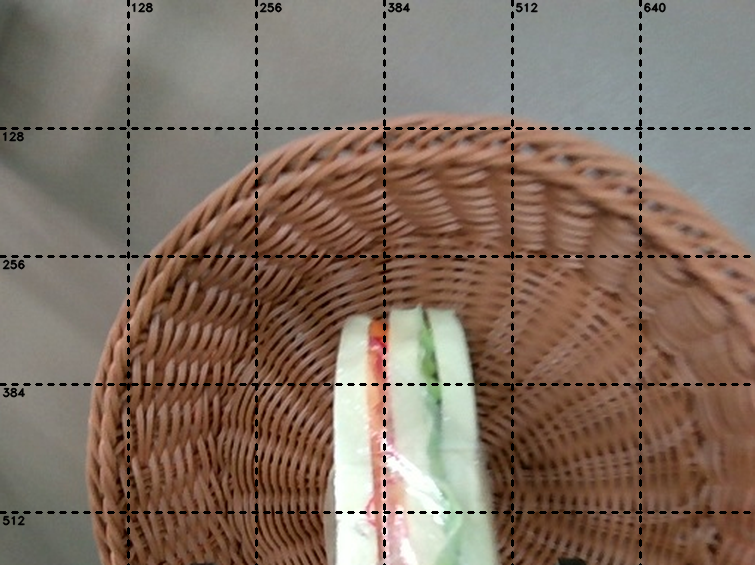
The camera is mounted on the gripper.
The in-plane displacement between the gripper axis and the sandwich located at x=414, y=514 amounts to one centimetre right and zero centimetres up.
